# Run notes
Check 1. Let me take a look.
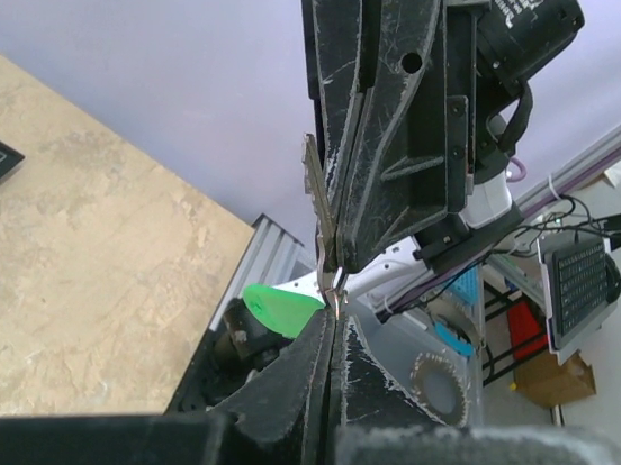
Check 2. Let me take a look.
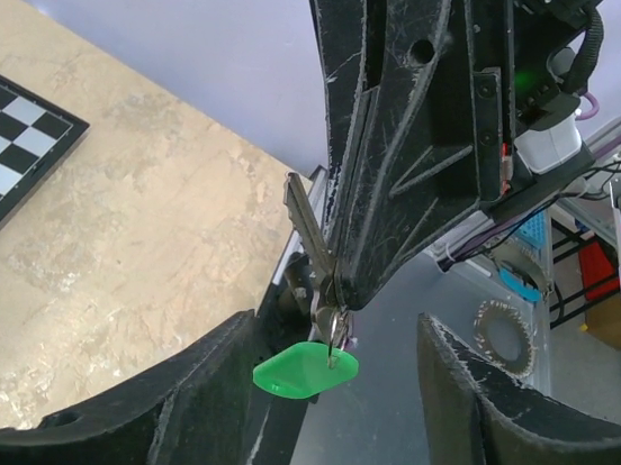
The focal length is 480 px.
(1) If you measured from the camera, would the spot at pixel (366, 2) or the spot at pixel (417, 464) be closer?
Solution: the spot at pixel (366, 2)
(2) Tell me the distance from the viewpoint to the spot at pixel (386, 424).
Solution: 70.4 centimeters
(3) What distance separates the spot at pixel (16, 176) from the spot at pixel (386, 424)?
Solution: 59.4 centimeters
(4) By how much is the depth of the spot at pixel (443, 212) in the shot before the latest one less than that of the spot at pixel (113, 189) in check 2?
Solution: 50.3 centimeters
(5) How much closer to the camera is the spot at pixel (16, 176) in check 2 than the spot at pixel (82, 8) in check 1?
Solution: 12.6 centimeters
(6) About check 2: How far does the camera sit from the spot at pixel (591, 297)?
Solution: 218.3 centimeters
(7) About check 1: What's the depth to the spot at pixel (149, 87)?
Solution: 81.4 centimeters
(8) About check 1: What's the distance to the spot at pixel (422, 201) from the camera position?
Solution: 20.0 centimeters
